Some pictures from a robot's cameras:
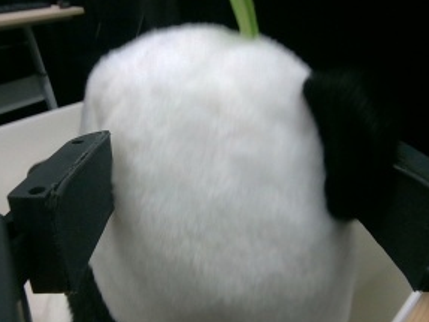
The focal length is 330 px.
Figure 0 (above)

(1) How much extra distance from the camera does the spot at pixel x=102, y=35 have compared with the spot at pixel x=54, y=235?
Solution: Approx. 197.9 cm.
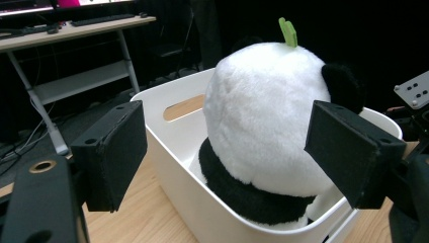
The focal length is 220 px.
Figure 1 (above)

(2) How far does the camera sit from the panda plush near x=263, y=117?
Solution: Approx. 16.2 cm.
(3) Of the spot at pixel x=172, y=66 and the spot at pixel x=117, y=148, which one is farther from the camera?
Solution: The spot at pixel x=172, y=66.
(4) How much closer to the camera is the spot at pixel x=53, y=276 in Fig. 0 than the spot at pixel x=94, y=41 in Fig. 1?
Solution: 171.7 cm.
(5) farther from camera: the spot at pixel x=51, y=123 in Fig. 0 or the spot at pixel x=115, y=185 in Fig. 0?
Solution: The spot at pixel x=51, y=123 in Fig. 0.
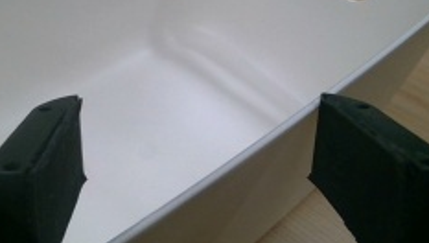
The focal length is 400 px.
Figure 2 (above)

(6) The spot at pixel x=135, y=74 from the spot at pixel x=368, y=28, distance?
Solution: Approx. 16.6 cm.
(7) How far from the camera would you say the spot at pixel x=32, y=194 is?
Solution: Approx. 6.3 cm.
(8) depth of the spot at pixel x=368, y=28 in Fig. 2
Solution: Approx. 26.7 cm.
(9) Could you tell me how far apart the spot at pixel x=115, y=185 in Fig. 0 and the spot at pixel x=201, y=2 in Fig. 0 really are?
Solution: Approx. 121.6 cm.
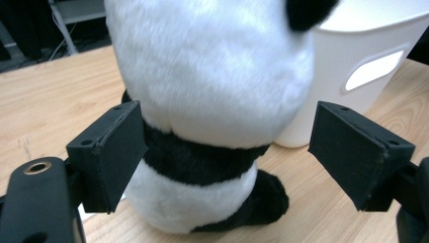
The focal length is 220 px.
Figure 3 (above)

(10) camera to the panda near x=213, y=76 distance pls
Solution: Approx. 9.1 cm.
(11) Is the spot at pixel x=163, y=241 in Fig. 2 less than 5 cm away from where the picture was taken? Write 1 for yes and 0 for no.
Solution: 0
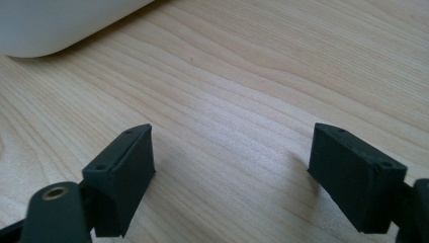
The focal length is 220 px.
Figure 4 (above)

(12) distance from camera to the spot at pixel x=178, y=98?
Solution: Approx. 12.5 cm.
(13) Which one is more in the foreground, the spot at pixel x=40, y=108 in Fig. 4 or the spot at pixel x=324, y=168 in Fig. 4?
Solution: The spot at pixel x=324, y=168 in Fig. 4.
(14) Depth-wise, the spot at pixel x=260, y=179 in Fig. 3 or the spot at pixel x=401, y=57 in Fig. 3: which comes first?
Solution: The spot at pixel x=260, y=179 in Fig. 3.
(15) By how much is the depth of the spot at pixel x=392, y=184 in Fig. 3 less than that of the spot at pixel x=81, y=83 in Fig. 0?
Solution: 201.6 cm.
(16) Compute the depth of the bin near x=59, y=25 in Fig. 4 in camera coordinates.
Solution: Approx. 11.9 cm.
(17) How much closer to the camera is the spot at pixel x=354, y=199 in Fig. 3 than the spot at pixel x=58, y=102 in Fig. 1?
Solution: 174.0 cm.
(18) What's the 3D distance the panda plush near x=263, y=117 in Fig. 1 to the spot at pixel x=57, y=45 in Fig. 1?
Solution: Approx. 200.4 cm.
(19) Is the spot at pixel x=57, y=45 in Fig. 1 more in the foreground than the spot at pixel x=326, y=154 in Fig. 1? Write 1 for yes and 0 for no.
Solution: 0
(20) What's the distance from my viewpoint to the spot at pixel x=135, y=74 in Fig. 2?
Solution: Approx. 30.5 cm.
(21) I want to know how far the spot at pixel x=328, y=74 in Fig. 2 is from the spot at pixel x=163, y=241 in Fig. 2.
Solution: Approx. 23.1 cm.
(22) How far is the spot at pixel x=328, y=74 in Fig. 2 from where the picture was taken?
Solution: Approx. 29.6 cm.
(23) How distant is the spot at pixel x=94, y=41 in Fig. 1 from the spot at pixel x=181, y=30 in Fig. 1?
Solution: Approx. 83.5 cm.
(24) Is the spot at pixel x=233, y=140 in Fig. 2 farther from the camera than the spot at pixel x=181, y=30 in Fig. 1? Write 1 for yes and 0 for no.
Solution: 0
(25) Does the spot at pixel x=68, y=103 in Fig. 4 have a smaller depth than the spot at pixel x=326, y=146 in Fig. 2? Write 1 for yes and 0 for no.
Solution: 0
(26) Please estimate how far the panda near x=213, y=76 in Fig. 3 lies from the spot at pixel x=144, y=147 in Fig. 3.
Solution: Approx. 4.6 cm.
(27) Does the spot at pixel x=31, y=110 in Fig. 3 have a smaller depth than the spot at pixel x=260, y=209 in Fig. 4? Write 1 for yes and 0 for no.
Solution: 0
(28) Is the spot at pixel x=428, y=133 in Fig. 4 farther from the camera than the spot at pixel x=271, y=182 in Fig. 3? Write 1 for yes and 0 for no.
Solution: 0
